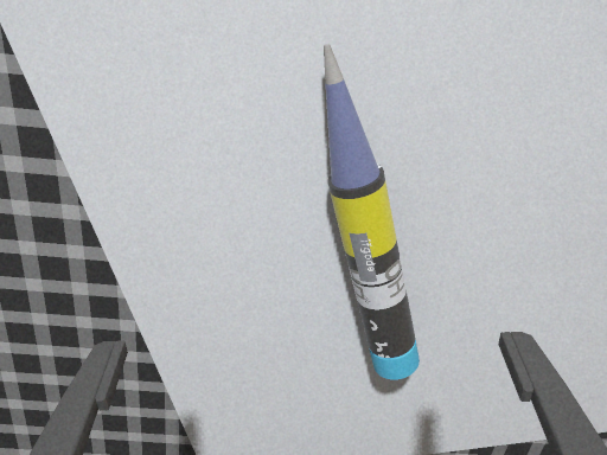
pixel (90, 109)–the marker at (368, 232) distance: 9.5cm
farther of pixel (402, 53) and pixel (273, 206): Pixel (273, 206)
the marker at (368, 232) depth (from camera): 18.7cm
pixel (53, 302) / pixel (328, 93) distance: 13.6cm
pixel (53, 302) depth value: 22.6cm
lens-to-pixel (531, 409) distance: 25.8cm
pixel (328, 93) range from camera: 16.9cm
